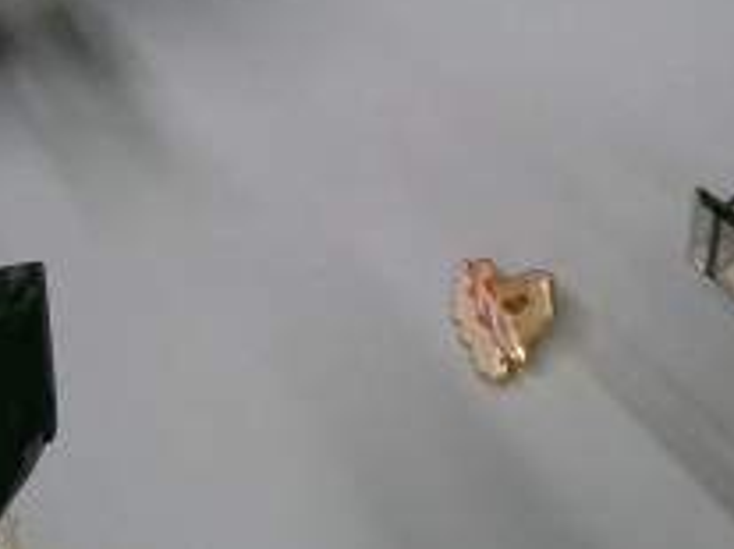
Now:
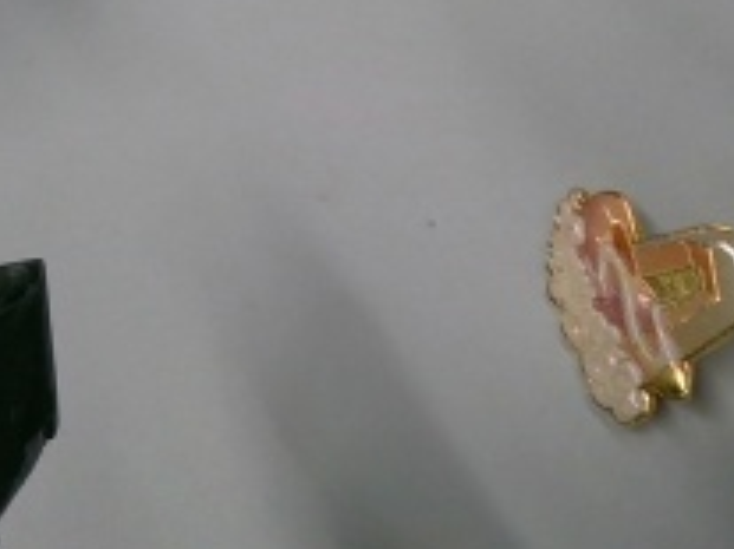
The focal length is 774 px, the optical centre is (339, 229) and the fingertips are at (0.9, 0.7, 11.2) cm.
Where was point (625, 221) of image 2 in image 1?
[491, 273]
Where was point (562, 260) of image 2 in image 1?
[458, 298]
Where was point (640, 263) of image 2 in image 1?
[499, 295]
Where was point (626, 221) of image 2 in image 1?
[492, 273]
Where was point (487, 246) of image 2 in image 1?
[417, 294]
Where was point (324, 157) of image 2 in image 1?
[319, 251]
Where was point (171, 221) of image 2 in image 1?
[222, 292]
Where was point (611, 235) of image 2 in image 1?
[484, 281]
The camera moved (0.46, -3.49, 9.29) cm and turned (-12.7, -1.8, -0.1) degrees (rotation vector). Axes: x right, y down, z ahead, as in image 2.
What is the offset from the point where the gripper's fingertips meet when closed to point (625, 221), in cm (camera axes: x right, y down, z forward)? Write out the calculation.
Match in image 1: (491, 273)
Lens distortion: small
Without the rotation = (491, 273) rotated by (12.7, 1.8, 0.1) degrees = (519, 100)
Parallax in y = 100 - 221 = -121 px
Pixels from centre = 100 - 229 = -129 px
Depth = (focal length * move down - pixels from centre * move ahead) / parallax = (774 * (-3.49) - (-129) * 9.29) / (-121) = (-2701.26 - (-1198.41)) / (-121) = -1502.85 / (-121) = 12.4 cm
Right of the camera = (x - centre x) * depth / focal length = (625 - 339) * 12.4 / 774 = 4.6 cm
Down from the camera = (y - centre y) * depth / focal length = (221 - 229) * 12.4 / 774 = -0.1 cm
Offset = (right, down, depth) - fingertips = (4.6, -0.1, 12.4) - (0.9, 0.7, 11.2) = (3.7, -0.8, 1.2) cm
Between the fingers? maybe
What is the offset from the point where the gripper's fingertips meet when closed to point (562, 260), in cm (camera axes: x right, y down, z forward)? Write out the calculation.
Match in image 1: (458, 298)
Lens distortion: small
Without the rotation = (458, 298) rotated by (12.7, 1.8, 0.1) degrees = (484, 126)
Parallax in y = 126 - 260 = -134 px
Pixels from centre = 126 - 229 = -103 px
Depth = (focal length * move down - pixels from centre * move ahead) / parallax = (774 * (-3.49) - (-103) * 9.29) / (-134) = (-2701.26 - (-956.87)) / (-134) = -1744.39 / (-134) = 13.0 cm
Right of the camera = (x - centre x) * depth / focal length = (562 - 339) * 13.0 / 774 = 3.7 cm
Down from the camera = (y - centre y) * depth / focal length = (260 - 229) * 13.0 / 774 = 0.5 cm
Offset = (right, down, depth) - fingertips = (3.7, 0.5, 13.0) - (0.9, 0.7, 11.2) = (2.8, -0.2, 1.8) cm
Between the fingers? no
